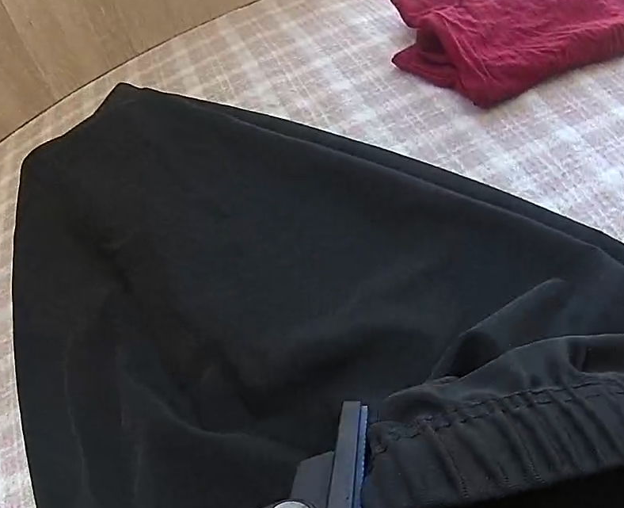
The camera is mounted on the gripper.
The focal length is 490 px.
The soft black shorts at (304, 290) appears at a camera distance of 22 cm.
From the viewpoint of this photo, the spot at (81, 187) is 30 cm away.
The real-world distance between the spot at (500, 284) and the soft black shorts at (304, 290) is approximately 9 cm.
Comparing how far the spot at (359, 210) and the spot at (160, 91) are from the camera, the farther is the spot at (160, 91).
